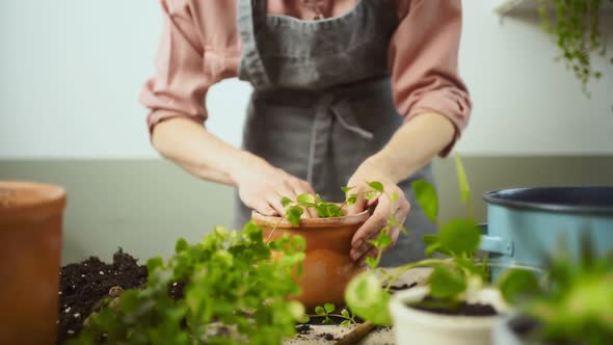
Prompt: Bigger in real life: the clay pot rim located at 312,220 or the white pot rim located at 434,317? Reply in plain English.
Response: The clay pot rim wins.

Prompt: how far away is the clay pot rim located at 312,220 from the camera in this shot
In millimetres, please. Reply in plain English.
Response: It's roughly 1129 mm from the lens.

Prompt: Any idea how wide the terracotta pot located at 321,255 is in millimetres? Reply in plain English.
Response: roughly 132 mm

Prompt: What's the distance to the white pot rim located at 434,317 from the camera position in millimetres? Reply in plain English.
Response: 788 mm or so.

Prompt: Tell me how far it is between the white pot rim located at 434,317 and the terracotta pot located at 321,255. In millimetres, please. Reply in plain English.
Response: The distance is about 375 mm.

